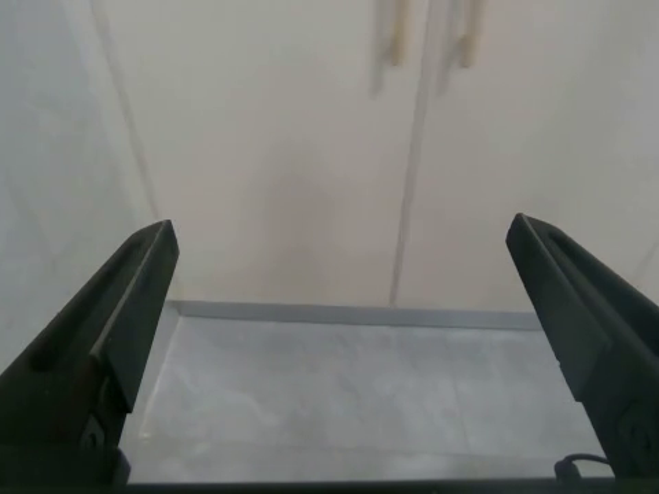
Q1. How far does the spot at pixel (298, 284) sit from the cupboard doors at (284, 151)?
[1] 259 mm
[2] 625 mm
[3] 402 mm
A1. 1

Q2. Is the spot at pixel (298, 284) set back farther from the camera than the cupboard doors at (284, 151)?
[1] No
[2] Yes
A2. 2

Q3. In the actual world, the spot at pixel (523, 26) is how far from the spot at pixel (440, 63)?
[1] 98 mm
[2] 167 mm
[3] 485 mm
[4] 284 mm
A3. 1

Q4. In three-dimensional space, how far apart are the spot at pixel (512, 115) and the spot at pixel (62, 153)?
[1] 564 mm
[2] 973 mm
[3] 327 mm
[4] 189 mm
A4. 1

